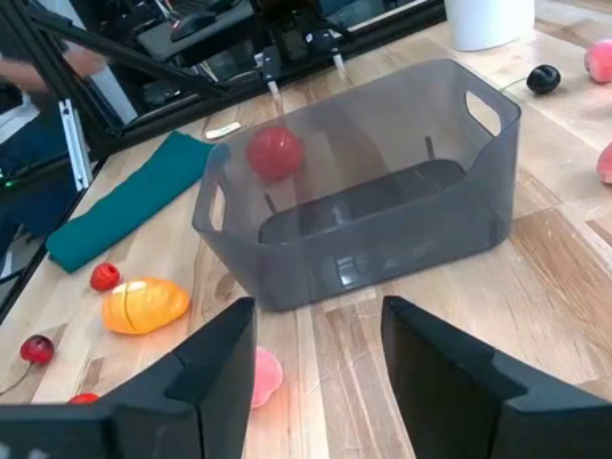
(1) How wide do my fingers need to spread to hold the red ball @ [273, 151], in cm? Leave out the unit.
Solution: 4.8
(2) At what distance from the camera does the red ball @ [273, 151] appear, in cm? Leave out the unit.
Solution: 37.4
